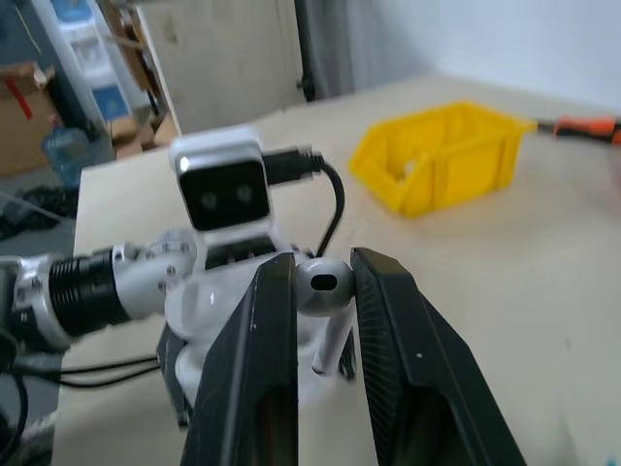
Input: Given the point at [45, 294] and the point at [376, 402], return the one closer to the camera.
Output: The point at [376, 402]
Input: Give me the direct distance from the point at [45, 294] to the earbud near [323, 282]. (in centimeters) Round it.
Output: 22cm
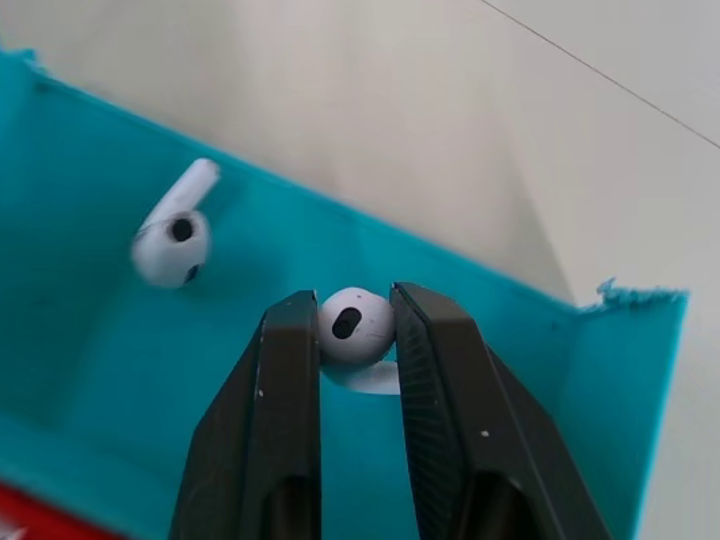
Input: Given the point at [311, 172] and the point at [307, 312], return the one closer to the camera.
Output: The point at [307, 312]
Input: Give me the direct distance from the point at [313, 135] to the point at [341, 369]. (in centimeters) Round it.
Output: 13cm
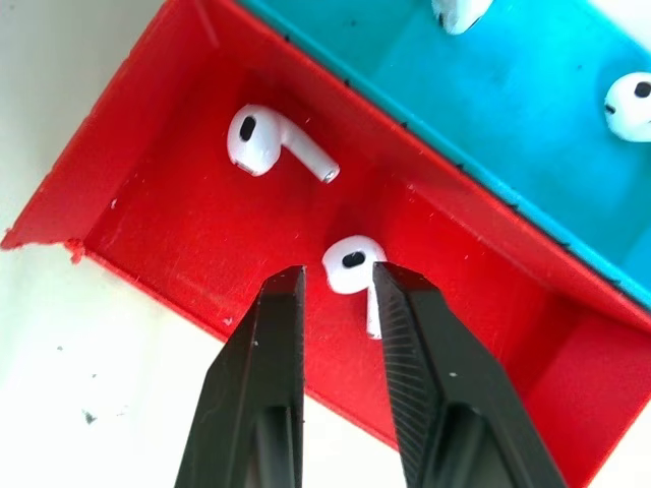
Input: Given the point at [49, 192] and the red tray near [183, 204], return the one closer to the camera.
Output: The point at [49, 192]
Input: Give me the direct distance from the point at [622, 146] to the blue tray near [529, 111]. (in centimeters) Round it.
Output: 4cm
